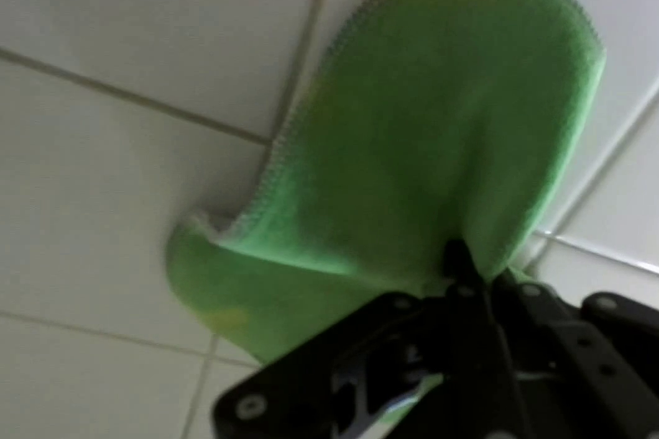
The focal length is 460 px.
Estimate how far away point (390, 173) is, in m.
0.159
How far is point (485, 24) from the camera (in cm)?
13.5
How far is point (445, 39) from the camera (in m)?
0.138
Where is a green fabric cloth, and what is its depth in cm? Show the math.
Pixel: (422, 147)
Edge pixels: (306, 94), (508, 261)
Span in pixels = √((508 - 306)² + (261 - 94)²) = 262 px
Actual span ≈ 8.6 cm
Depth = focal length · actual span / span in pixels = 460 · 8.6 / 262 = 15.1 cm
